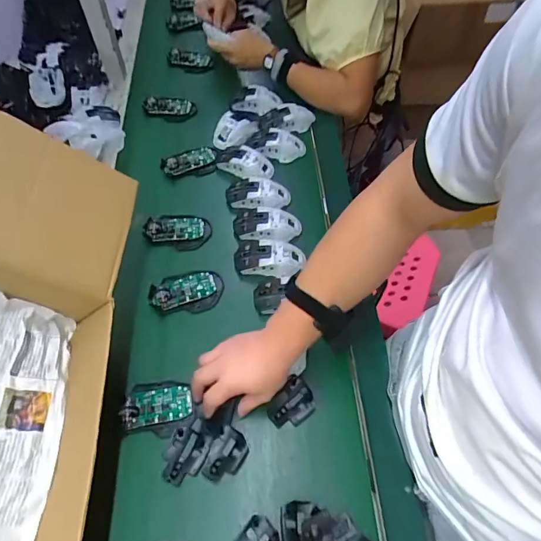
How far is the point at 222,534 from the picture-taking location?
49.0 centimetres

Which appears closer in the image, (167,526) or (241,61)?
(167,526)

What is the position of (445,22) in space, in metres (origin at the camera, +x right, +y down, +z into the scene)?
(0.563, -0.799, 1.343)

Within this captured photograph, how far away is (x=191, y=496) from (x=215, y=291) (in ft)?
0.95

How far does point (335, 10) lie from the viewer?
0.82m

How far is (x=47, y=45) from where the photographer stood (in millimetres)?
1046

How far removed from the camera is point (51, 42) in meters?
1.05

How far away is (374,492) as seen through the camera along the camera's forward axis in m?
0.52

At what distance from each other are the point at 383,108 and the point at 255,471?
1.02m

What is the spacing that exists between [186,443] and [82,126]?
620 millimetres

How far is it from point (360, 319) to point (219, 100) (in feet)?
2.46

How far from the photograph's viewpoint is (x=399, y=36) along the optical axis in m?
1.00

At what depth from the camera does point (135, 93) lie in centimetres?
90.3

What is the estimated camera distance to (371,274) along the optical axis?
1.534ft

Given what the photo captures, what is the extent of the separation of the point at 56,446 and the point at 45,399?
0.178ft

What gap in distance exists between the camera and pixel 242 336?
21.13 inches

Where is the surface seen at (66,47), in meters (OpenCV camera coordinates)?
(-0.516, -0.566, 1.046)

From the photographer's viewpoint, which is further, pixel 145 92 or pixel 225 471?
pixel 145 92

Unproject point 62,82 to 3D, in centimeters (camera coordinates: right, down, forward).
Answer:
(-45.1, -40.9, 89.7)

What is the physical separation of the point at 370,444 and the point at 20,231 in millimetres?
496

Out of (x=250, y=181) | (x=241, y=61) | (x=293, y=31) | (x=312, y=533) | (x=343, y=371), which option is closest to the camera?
(x=312, y=533)

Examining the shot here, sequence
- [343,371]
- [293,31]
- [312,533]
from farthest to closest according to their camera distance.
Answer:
[293,31] > [343,371] > [312,533]

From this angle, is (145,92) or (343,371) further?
(145,92)
